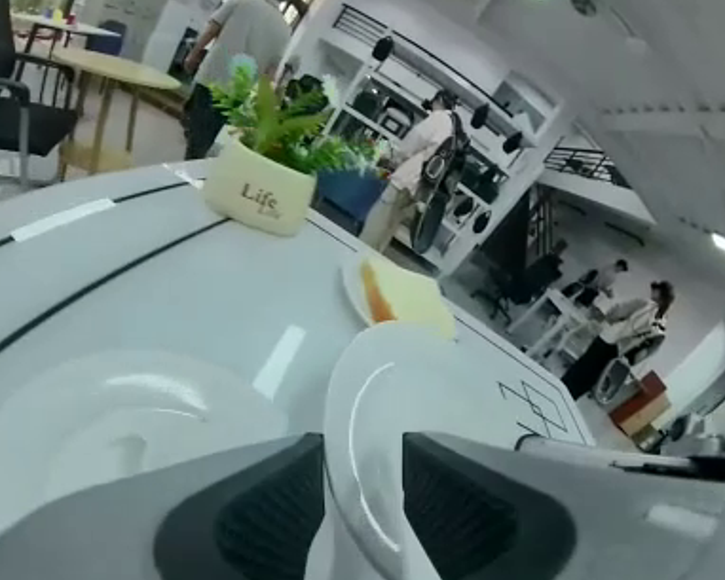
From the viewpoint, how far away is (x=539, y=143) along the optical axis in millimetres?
2886

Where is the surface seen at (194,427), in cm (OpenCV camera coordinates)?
(-8.5, 6.9, 12.4)

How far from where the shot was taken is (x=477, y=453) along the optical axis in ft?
0.257

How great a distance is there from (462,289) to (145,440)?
12.741 ft

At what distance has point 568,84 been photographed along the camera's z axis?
8.302ft

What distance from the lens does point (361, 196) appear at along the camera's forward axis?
7.273ft

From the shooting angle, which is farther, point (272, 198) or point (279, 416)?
point (272, 198)

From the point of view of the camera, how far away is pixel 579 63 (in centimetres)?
210.8

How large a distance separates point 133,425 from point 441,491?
13.6 centimetres

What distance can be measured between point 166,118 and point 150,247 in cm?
365.7

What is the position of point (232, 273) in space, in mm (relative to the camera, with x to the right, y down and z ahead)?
(-113, -14, 237)

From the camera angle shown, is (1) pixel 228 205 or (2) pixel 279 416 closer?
(2) pixel 279 416

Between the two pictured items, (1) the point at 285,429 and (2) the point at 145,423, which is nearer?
(2) the point at 145,423

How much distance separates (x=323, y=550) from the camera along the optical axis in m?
0.113

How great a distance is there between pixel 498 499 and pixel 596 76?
12.889ft

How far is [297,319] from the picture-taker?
24.2cm

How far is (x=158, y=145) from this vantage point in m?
2.056

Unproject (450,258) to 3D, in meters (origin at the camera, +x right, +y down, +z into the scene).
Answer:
(1.148, -0.411, 3.632)

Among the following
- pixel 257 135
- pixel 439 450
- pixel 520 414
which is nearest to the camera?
pixel 439 450

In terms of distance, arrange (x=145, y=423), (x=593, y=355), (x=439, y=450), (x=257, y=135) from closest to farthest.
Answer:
1. (x=439, y=450)
2. (x=145, y=423)
3. (x=257, y=135)
4. (x=593, y=355)

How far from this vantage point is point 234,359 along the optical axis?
17.6 cm

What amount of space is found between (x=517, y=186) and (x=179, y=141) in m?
3.702
